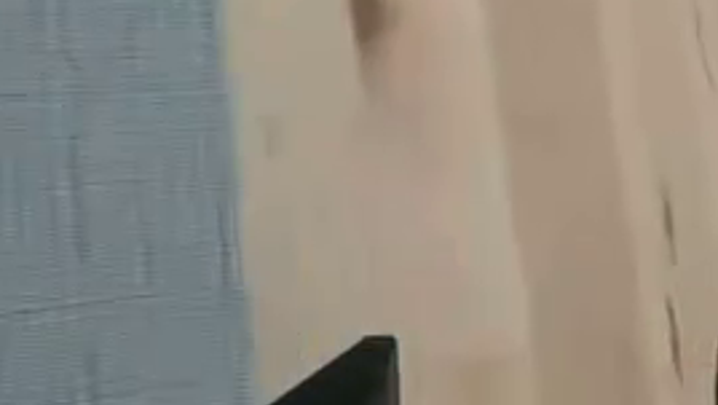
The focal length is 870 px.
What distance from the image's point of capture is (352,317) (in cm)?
25.7

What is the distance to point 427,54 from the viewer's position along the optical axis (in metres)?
0.27

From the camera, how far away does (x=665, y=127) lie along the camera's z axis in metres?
0.29

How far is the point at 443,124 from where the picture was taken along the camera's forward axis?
0.884 feet

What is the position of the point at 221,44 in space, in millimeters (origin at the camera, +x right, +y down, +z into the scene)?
(-38, -44, 251)

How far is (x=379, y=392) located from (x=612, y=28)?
0.23 m

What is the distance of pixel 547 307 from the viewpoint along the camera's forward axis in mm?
276

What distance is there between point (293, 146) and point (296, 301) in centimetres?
4.5

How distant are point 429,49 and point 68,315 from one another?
0.420ft

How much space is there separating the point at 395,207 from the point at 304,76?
1.85 inches

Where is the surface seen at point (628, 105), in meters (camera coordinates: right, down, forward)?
(0.093, -0.033, 0.289)

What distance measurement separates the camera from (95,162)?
24.0 cm

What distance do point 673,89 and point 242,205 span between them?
15.5 cm

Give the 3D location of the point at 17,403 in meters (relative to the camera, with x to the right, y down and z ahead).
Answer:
(-0.085, 0.051, 0.231)

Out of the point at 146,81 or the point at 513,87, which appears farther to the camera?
the point at 513,87

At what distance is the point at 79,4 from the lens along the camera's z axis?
0.792ft

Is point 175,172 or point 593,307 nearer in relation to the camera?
point 175,172

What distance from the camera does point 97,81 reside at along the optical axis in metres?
0.24

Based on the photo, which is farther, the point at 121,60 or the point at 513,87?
the point at 513,87

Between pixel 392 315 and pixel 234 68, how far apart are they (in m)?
0.09

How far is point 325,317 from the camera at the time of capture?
0.836 feet
